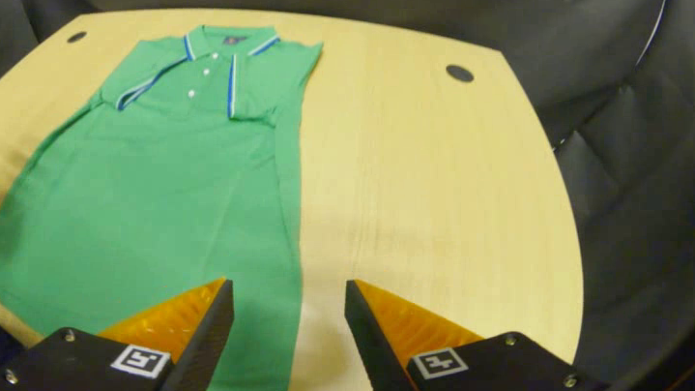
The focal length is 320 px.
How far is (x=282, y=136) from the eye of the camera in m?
0.348

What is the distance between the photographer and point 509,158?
0.386 meters

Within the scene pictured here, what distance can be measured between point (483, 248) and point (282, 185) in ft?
0.732

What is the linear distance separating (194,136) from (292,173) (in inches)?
5.25

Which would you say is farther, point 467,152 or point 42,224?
point 467,152

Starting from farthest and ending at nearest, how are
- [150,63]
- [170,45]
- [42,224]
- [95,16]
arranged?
[95,16], [170,45], [150,63], [42,224]

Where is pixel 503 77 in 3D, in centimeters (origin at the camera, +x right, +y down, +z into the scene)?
(31.9, -24.2, 52.3)

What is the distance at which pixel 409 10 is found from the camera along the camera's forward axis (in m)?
0.529

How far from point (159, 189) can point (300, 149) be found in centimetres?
16.4

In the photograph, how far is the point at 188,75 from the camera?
1.308 ft

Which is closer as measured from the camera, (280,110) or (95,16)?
(280,110)

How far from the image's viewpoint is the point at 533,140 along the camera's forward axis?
1.362ft

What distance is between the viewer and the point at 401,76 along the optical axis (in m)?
0.467

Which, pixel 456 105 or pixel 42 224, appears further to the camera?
pixel 456 105

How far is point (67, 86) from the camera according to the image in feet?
1.132

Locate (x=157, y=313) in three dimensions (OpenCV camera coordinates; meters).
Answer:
(-0.073, 0.058, 0.101)

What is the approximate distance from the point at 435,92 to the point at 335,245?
0.322m

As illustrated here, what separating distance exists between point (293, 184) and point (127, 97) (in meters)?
0.297

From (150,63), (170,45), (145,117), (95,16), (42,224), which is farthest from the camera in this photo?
(95,16)

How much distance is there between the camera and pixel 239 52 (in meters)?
0.446

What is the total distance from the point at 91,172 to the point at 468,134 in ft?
1.607

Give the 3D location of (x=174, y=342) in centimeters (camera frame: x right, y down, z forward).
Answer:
(-5.5, 6.1, 8.5)

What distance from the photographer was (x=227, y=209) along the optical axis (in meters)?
0.287
